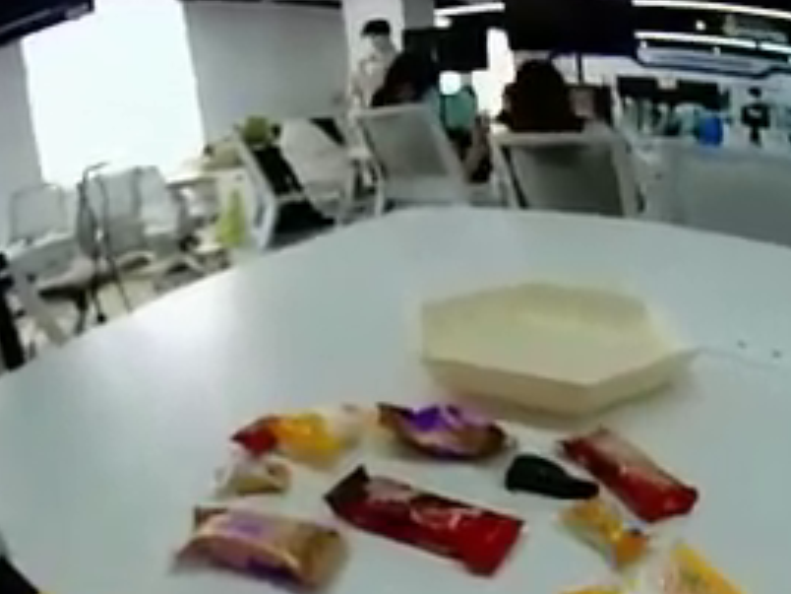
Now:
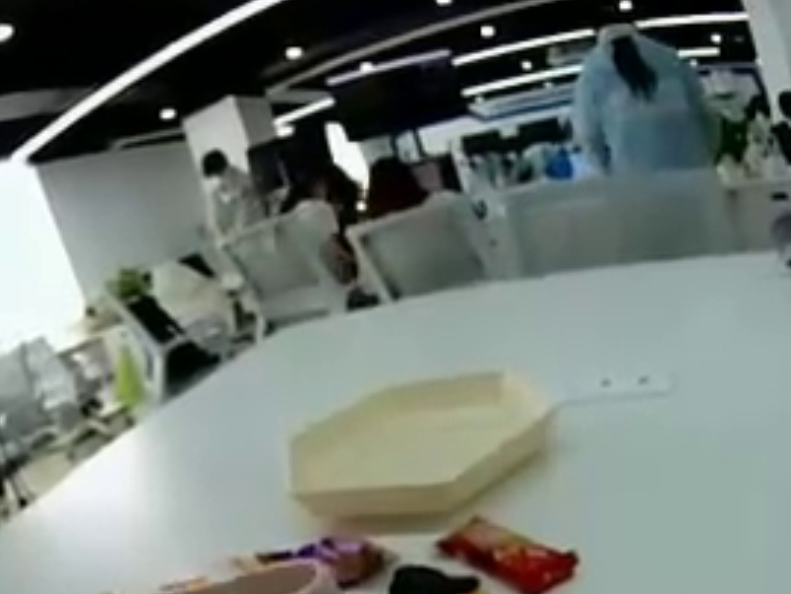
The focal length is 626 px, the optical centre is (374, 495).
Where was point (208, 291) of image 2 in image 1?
[332, 156]
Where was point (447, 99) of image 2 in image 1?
[621, 34]
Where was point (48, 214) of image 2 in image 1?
[186, 49]
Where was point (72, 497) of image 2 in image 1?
[165, 325]
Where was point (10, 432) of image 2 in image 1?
[104, 249]
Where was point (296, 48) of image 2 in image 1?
out of view
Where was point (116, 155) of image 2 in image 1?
[266, 8]
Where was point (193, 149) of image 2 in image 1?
[347, 18]
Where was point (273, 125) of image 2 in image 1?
[432, 15]
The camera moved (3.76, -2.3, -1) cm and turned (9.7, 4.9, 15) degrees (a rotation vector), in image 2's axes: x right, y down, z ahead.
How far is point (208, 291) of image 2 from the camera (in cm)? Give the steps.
Match in image 1: (332, 156)
Lens distortion: too large to triangulate
Depth ≈ 328.0 cm
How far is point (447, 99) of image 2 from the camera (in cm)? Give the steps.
Match in image 1: (621, 34)
Lens distortion: too large to triangulate
Depth ≈ 248.2 cm
